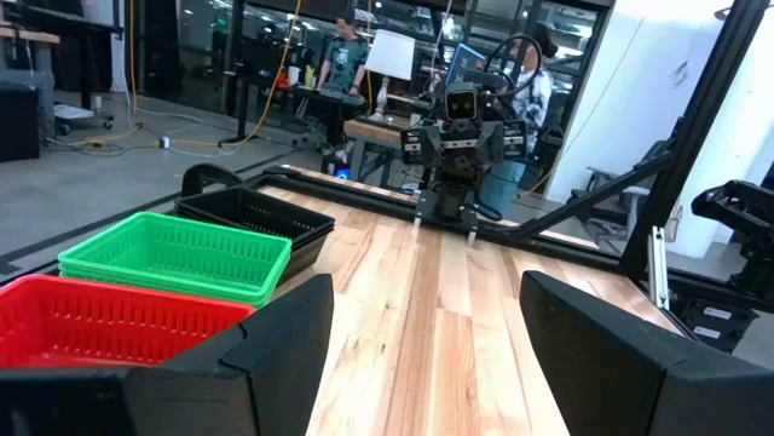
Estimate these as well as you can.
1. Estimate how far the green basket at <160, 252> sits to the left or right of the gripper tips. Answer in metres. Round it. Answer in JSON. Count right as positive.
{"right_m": -0.25}
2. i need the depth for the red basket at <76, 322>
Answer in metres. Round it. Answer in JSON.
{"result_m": 0.27}
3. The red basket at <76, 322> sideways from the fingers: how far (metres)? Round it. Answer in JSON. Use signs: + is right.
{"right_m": -0.23}
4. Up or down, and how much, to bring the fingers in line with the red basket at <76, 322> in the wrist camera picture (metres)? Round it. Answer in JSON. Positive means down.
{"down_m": 0.10}
